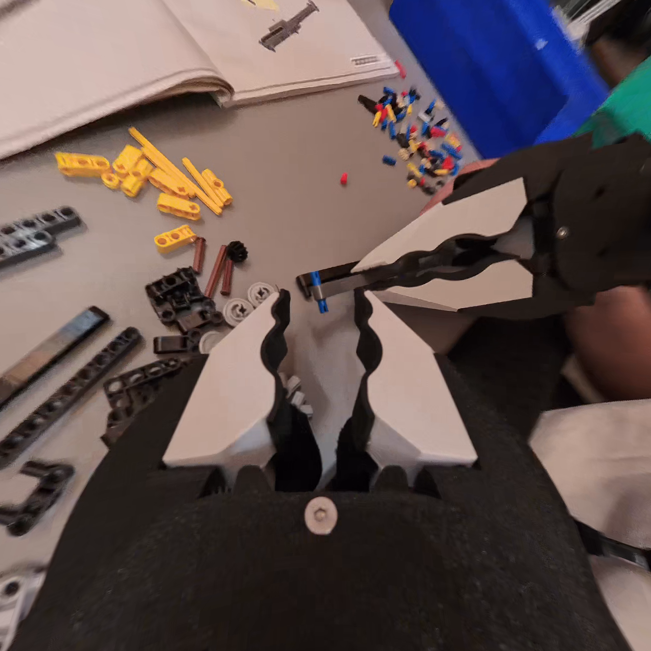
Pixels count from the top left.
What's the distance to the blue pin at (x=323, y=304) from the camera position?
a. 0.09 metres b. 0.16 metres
b
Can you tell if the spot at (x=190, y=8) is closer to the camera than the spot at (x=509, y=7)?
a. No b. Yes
b
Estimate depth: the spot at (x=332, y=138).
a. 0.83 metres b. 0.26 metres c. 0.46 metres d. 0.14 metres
b
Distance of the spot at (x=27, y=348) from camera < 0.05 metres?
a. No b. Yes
a
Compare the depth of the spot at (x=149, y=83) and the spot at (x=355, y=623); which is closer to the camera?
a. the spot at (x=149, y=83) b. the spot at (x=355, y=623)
b
